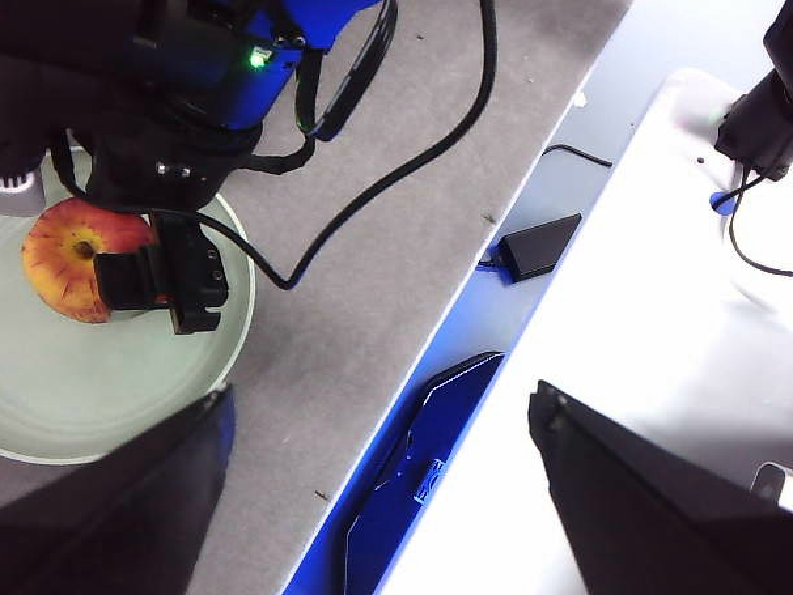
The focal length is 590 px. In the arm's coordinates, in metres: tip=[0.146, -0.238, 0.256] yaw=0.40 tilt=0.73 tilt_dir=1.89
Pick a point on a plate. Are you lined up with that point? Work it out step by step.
Plate: at (34, 386)
Going straight down, the gripper lands at: (356, 472)
Offset right in the image ≈ -0.194 m
Offset up in the image ≈ 0.050 m
Image right, in the arm's axes = (cos(yaw), sin(yaw)) = (cos(0.40), sin(0.40)) = (0.921, 0.389)
Image up, in the arm's axes = (-sin(yaw), cos(yaw)) = (-0.389, 0.921)
Move = offset right × image right + offset up × image up = -0.194 × (0.921, 0.389) + 0.050 × (-0.389, 0.921) = (-0.198, -0.029) m
New position = tip + move = (0.146, -0.238) + (-0.198, -0.029) = (-0.052, -0.267) m
Length of the move = √((-0.198)² + (-0.029)²) = 0.200 m
Lined up (within 0.02 m)? 0.200 ≥ 0.02, so no
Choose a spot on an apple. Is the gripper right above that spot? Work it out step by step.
Apple: at (67, 262)
Going straight down, the gripper lands at: (356, 472)
Offset right in the image ≈ -0.162 m
Offset up in the image ≈ 0.109 m
Image right, in the arm's axes = (cos(yaw), sin(yaw)) = (cos(0.40), sin(0.40)) = (0.921, 0.389)
Image up, in the arm's axes = (-sin(yaw), cos(yaw)) = (-0.389, 0.921)
Move = offset right × image right + offset up × image up = -0.162 × (0.921, 0.389) + 0.109 × (-0.389, 0.921) = (-0.192, 0.037) m
New position = tip + move = (0.146, -0.238) + (-0.192, 0.037) = (-0.046, -0.201) m
Length of the move = √((-0.192)² + 0.037²) = 0.196 m
Lined up (within 0.02 m)? 0.196 ≥ 0.02, so no
